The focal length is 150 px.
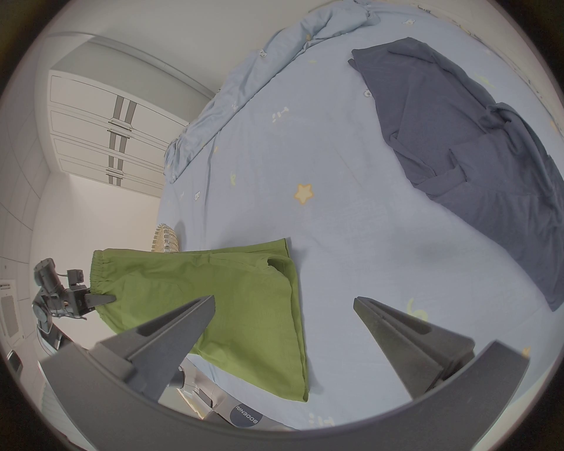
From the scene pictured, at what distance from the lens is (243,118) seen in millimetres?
440

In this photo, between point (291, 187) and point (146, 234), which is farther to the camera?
point (146, 234)

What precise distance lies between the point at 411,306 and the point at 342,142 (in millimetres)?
244

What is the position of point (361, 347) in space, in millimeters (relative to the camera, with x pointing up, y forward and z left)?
(-151, 146, -99)

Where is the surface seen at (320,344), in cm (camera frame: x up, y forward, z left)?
(-16.6, 17.7, -5.4)

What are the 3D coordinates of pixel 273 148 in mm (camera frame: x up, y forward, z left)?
(170, 310, 18)

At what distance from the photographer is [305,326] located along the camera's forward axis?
0.645ft

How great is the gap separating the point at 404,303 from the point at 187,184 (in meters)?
0.82

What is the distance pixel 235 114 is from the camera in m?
0.49

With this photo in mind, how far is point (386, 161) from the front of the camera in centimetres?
17.1

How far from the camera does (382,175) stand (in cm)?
17.3

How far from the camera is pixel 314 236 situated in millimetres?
218

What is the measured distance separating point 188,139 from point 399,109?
0.95 meters

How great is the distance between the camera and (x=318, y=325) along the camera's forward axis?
0.19 m

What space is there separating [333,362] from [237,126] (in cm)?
63.1

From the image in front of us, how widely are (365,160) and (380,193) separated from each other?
5.4 cm

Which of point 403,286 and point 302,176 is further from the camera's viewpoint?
point 302,176

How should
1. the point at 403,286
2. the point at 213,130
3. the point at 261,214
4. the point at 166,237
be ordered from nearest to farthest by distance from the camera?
the point at 403,286 → the point at 261,214 → the point at 166,237 → the point at 213,130

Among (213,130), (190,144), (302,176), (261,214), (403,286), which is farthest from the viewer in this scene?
(190,144)

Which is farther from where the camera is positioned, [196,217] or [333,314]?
[196,217]

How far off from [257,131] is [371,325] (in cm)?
44.0

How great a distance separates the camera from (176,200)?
711 millimetres

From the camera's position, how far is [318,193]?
22.7 cm
